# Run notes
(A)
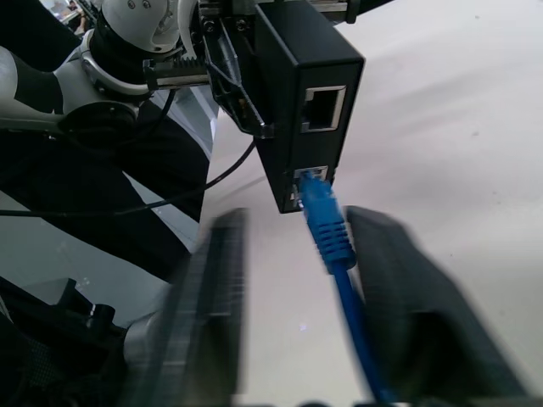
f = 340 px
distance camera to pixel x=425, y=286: 7 cm.
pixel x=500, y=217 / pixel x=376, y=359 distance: 16 cm.
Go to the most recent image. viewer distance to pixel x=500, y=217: 18 cm.
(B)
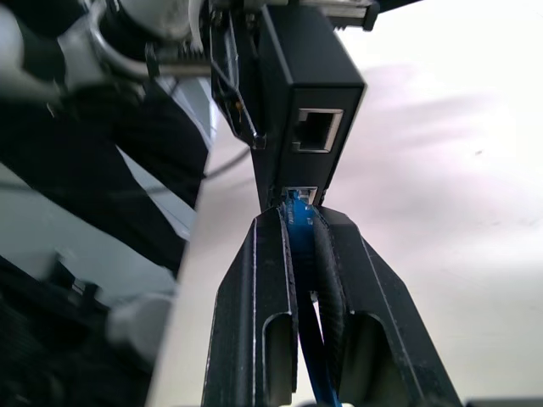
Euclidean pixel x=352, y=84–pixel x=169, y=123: 80 cm.
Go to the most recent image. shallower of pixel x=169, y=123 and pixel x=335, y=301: Pixel x=335, y=301.
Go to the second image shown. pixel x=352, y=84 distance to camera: 8 cm.
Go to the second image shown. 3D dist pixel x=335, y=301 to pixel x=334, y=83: 5 cm.
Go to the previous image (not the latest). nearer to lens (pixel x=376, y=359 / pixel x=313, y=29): Pixel x=376, y=359.
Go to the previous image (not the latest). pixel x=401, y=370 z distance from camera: 7 cm.
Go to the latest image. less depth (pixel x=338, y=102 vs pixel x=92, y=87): Pixel x=338, y=102.
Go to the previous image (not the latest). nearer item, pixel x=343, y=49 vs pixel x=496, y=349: Pixel x=496, y=349.
